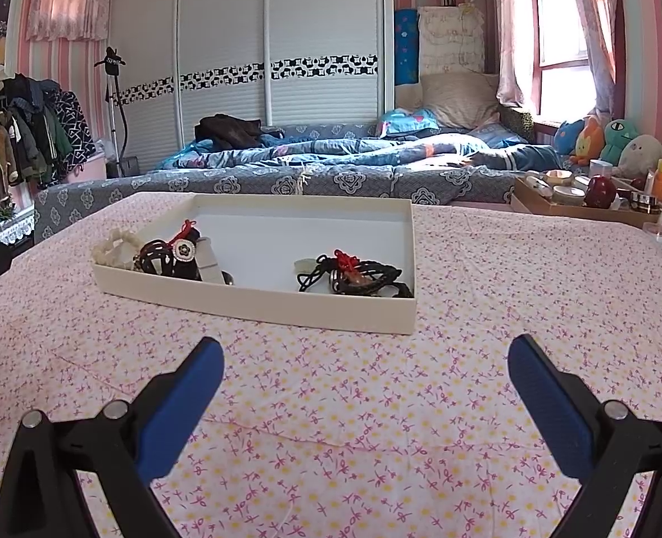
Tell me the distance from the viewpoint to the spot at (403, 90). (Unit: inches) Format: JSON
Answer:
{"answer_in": 100.7}
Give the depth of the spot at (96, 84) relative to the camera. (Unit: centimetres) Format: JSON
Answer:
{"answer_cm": 267.3}
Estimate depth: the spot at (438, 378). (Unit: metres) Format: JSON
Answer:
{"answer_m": 0.223}
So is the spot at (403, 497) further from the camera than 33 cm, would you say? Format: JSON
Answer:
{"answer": false}
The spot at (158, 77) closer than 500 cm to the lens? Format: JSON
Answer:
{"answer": true}
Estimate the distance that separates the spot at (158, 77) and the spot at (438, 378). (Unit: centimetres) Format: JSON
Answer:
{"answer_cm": 361.4}
